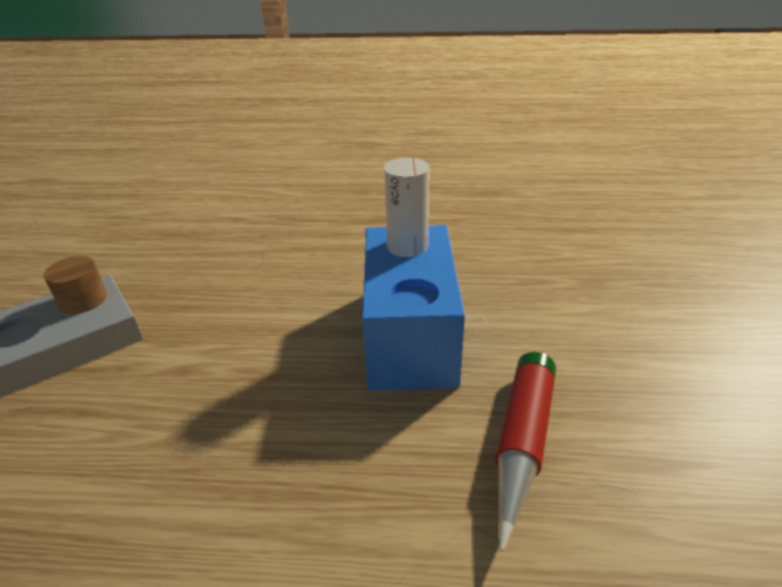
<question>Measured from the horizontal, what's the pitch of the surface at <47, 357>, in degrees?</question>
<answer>90°</answer>
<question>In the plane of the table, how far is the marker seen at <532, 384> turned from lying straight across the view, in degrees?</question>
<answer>71°</answer>
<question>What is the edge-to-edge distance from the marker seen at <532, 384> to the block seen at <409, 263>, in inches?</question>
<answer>1 inch</answer>
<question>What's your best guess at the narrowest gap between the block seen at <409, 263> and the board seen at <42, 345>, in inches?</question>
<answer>5 inches</answer>
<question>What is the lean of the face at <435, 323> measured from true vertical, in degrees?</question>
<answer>1°</answer>
